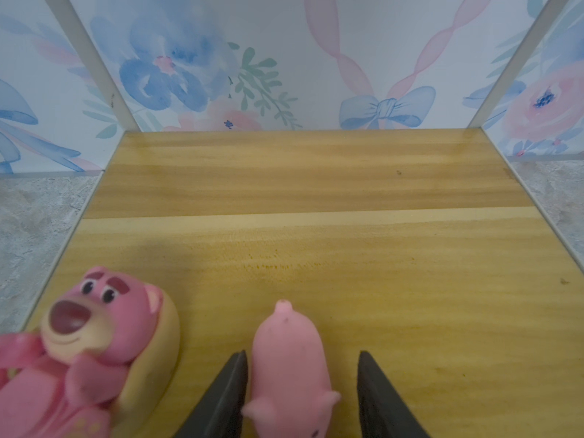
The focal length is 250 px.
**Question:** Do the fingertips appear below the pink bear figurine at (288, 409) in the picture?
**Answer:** No.

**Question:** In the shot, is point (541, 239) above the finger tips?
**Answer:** Yes.

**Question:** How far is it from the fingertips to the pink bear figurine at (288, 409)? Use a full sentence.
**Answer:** Measured from the fingertips, the pink bear figurine at (288, 409) is 1.7 cm away.

